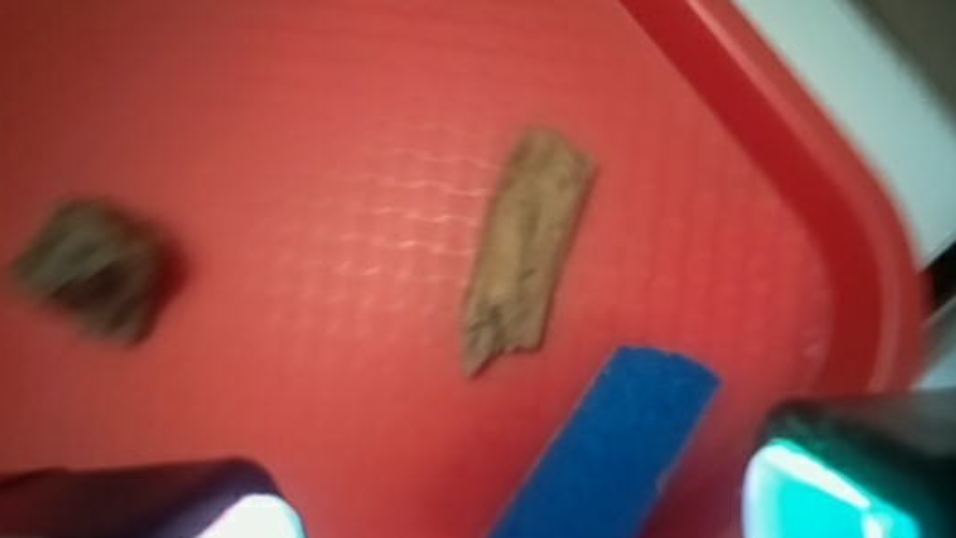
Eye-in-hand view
Operator: Tell me how wide the rock at (95, 267) is.
Robot: Roughly 34 mm.
Operator: Compute the norm of the vector from the blue sponge at (594, 484) to the rock at (95, 267).
Robot: Roughly 128 mm.
Operator: Please report the distance between the lens and the blue sponge at (594, 484).
Robot: Roughly 139 mm.
Operator: What's the camera's distance to the rock at (95, 267)?
Robot: Roughly 135 mm.
